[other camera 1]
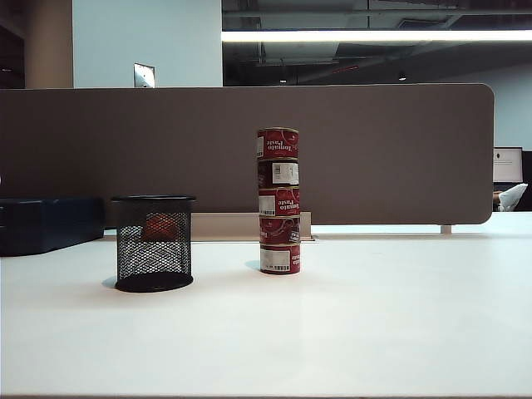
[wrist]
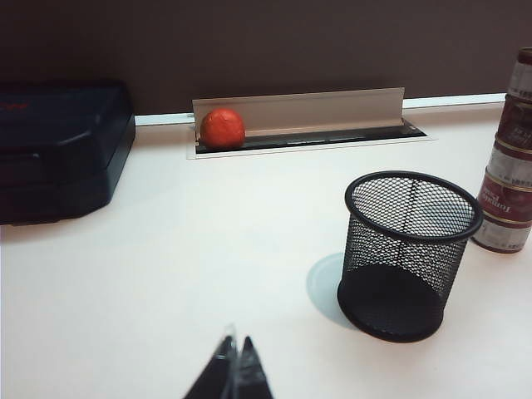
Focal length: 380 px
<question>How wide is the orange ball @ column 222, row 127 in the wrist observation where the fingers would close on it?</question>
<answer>about 7.1 centimetres</answer>
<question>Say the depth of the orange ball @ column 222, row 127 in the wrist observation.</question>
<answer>about 57.0 centimetres</answer>
